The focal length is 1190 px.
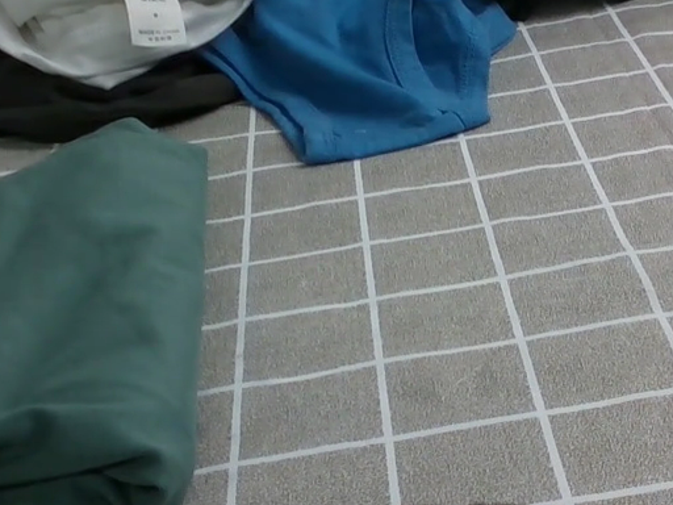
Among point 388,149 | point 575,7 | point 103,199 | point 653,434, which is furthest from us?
point 575,7

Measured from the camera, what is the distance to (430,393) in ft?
1.27

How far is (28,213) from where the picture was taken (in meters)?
0.44

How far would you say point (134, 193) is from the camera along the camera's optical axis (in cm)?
44.8

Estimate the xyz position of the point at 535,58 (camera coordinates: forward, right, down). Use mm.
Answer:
(595, 100, -97)

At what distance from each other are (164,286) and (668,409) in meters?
0.17

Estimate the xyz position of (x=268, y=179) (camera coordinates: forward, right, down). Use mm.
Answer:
(534, -30, -32)

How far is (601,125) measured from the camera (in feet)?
1.72

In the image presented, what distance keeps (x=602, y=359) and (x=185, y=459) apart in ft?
0.45

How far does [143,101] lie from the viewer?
0.58m

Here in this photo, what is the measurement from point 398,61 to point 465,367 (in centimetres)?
21.2

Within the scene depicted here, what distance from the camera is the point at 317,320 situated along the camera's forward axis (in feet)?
1.43

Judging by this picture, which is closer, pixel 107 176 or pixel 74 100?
pixel 107 176

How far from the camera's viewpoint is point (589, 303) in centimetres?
41.6

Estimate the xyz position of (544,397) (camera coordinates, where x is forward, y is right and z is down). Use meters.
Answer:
(0.377, 0.067, 0.047)

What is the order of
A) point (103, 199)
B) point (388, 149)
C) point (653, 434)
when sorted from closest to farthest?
point (653, 434) → point (103, 199) → point (388, 149)

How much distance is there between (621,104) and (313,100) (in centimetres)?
14.3

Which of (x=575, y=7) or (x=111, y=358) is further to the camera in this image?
(x=575, y=7)

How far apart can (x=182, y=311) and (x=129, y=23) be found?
0.719 feet

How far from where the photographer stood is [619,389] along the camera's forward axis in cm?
37.3

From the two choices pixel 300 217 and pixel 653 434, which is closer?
pixel 653 434

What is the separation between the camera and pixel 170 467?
349mm

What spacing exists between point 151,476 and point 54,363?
2.35 inches
